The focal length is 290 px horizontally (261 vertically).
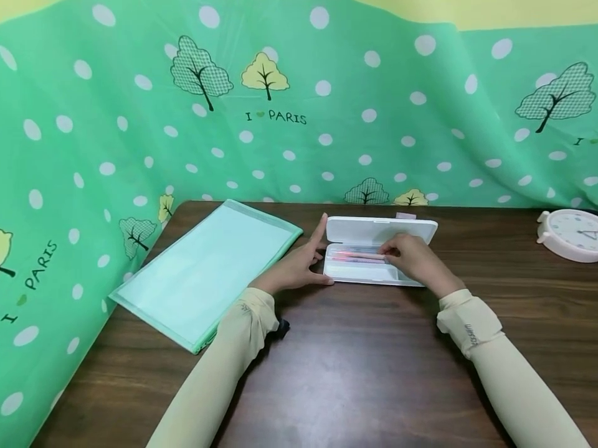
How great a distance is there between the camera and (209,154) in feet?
2.090

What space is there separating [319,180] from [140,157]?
36.4cm

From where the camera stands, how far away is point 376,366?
0.441 meters

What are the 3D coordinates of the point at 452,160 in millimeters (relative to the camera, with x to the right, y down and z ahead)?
(302, -138, 548)

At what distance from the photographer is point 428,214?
677 mm

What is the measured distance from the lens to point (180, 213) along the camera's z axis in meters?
0.746

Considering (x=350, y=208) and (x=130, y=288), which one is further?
(x=350, y=208)

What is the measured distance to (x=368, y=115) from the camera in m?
0.505

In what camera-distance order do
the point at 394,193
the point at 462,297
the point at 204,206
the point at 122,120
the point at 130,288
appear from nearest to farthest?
1. the point at 462,297
2. the point at 122,120
3. the point at 130,288
4. the point at 394,193
5. the point at 204,206

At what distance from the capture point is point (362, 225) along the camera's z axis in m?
0.562

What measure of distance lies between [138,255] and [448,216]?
71.7cm

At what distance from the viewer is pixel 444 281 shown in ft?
1.346

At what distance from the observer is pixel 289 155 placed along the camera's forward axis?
0.606 m

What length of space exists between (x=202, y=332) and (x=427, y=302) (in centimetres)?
39.5

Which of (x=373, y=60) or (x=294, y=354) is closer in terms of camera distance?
(x=373, y=60)

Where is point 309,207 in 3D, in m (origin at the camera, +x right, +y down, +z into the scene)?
(0.028, -0.045, 0.720)

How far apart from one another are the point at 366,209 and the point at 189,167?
0.417 m

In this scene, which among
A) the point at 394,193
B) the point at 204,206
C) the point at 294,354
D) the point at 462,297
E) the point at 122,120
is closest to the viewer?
the point at 462,297

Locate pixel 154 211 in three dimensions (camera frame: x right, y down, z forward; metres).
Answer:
(-0.319, -0.031, 0.672)

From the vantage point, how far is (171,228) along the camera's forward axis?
2.316 ft

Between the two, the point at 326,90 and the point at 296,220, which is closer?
the point at 326,90

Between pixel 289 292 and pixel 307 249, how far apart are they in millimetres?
111

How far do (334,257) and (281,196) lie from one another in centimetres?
23.4
